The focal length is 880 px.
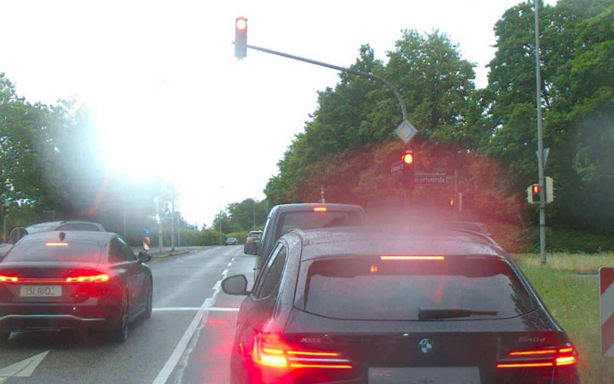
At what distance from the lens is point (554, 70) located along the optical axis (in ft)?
166

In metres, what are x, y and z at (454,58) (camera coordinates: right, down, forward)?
(10.06, -8.69, 60.62)

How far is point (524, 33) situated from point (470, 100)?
491 cm

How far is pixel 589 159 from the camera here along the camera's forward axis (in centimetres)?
5038

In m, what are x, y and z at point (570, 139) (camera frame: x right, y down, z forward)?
(15.62, -2.95, 52.39)

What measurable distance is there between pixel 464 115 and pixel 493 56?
9.87 m

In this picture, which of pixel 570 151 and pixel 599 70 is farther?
pixel 570 151

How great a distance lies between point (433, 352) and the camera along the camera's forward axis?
414 centimetres

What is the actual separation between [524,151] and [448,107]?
1144 centimetres

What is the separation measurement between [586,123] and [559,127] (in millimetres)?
3194

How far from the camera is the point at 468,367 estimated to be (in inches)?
163

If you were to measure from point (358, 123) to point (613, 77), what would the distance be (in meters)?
21.3

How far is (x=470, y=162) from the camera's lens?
58.1 metres

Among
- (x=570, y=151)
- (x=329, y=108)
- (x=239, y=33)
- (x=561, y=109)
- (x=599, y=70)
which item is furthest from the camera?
(x=329, y=108)

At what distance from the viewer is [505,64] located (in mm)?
52700

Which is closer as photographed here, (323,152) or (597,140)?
(597,140)

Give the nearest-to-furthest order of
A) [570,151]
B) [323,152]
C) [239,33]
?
[239,33] → [570,151] → [323,152]

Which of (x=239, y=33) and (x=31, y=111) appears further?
(x=31, y=111)

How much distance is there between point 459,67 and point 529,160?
14124 millimetres

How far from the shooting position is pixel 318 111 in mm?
70188

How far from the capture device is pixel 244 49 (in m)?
19.4

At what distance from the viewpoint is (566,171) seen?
48584mm

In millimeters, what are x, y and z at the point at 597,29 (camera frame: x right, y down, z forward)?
(15489, -8233, 47383)
